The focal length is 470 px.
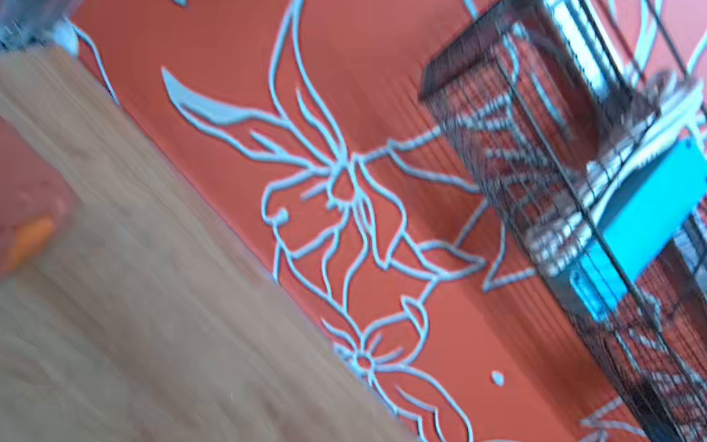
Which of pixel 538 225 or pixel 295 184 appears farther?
pixel 295 184

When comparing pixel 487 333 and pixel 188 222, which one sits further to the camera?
pixel 487 333

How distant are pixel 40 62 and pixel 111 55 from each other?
76 mm

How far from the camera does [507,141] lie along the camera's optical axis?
0.478m

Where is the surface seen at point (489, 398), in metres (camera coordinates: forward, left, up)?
(0.604, -0.184, -0.224)

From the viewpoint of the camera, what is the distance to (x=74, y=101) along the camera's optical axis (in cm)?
45.4

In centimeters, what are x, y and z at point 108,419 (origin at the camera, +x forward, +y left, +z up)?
(31.4, 16.9, -12.9)

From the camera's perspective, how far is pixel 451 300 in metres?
0.559

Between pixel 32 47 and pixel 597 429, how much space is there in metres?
0.760

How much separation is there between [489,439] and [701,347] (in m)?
0.279

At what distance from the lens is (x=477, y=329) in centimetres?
56.9

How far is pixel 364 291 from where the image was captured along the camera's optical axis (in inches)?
22.51

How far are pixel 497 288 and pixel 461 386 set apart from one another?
14.8 centimetres

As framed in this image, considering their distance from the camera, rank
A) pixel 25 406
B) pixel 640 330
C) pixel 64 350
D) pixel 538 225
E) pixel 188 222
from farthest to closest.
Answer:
pixel 640 330 → pixel 188 222 → pixel 538 225 → pixel 64 350 → pixel 25 406

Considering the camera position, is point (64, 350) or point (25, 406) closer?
point (25, 406)

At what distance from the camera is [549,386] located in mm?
584

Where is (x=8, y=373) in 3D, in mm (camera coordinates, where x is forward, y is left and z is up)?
(283, 213, -89)

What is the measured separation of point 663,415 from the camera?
0.434 meters

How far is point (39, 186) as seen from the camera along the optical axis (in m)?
0.306

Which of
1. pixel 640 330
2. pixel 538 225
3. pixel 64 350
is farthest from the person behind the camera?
pixel 640 330

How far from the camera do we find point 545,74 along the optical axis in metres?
0.448

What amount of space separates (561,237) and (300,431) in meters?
0.297

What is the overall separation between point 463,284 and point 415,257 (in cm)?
6.6
